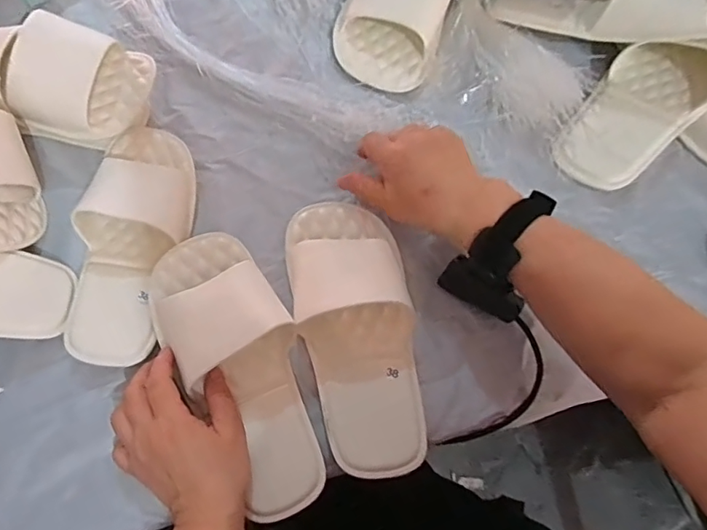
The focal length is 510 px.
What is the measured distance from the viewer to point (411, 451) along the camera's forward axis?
1.296 ft

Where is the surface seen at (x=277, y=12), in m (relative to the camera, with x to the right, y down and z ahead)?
(-0.089, -0.281, 0.582)

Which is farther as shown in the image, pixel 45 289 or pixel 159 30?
pixel 159 30

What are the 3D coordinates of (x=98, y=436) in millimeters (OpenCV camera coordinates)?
(-212, 142, 389)

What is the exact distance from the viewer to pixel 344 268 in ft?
1.43

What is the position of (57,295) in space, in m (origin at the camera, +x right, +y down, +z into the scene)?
(-0.260, 0.026, 0.414)

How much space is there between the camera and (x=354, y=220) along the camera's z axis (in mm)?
474

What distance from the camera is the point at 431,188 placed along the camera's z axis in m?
0.43

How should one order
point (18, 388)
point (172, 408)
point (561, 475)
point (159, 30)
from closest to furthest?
point (172, 408) < point (18, 388) < point (159, 30) < point (561, 475)

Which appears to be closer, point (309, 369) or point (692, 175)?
point (309, 369)

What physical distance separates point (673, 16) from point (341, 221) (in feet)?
1.14

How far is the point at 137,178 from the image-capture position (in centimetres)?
43.8

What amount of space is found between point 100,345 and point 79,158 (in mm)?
208

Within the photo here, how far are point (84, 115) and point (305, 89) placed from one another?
21.8 cm

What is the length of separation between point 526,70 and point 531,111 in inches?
1.58

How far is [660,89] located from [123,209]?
539 mm

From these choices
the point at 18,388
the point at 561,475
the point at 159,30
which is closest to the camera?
the point at 18,388

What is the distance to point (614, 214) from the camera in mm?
528

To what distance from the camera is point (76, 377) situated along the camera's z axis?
1.318ft

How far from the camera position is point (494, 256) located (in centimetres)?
40.4

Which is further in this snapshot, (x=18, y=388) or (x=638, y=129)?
(x=638, y=129)

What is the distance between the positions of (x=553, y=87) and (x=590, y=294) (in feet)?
0.88

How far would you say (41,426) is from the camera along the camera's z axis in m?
0.38
